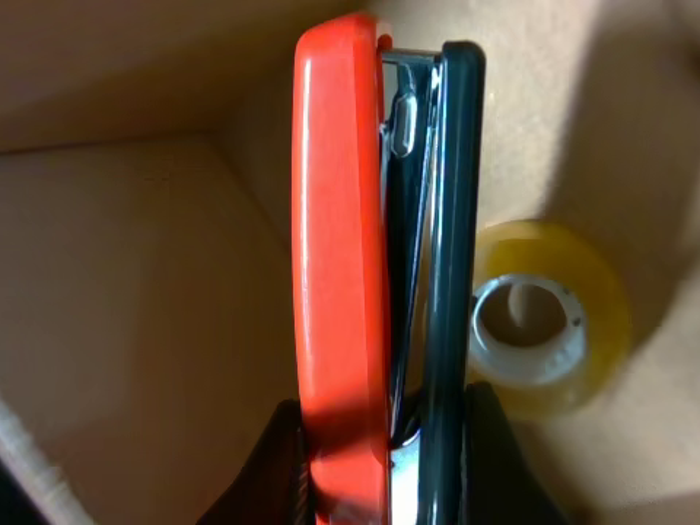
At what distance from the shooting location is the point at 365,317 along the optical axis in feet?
0.23

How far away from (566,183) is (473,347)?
5.7cm

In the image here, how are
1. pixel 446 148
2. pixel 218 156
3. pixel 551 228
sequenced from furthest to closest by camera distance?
pixel 218 156, pixel 551 228, pixel 446 148

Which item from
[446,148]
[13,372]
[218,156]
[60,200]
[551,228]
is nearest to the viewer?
[446,148]

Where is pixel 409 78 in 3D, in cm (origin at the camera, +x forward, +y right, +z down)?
(6.6, 0.8, -2.6)

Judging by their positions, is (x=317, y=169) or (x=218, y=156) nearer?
(x=317, y=169)

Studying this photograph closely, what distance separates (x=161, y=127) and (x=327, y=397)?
0.10 m

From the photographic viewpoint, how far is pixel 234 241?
0.508ft

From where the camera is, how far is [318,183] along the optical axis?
6.6cm

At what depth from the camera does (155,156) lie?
0.463 feet

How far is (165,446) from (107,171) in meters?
0.07

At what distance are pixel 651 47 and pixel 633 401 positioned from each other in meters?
0.10

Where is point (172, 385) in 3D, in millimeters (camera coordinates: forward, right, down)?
(115, -42, 29)

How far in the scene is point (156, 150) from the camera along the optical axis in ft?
0.47

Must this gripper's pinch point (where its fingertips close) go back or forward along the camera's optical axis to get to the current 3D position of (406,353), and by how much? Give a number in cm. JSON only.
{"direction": "back", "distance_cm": 1.8}

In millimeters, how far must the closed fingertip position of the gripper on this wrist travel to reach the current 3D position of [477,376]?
62

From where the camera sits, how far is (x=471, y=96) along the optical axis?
6.4cm

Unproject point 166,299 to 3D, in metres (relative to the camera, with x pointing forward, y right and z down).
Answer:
(0.125, -0.047, 0.010)

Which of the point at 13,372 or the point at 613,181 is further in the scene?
the point at 613,181

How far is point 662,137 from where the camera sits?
0.390ft

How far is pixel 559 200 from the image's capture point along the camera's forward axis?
0.438 feet

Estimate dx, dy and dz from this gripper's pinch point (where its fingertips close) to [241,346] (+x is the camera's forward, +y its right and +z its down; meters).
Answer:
(0.043, -0.036, -0.010)

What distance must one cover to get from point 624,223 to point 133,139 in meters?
0.14

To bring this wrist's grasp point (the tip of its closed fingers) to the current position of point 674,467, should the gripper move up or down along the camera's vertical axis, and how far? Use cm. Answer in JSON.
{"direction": "down", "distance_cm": 3.2}

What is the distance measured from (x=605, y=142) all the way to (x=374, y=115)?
0.09 m

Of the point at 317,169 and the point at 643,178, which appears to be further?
the point at 643,178

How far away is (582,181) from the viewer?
0.425ft
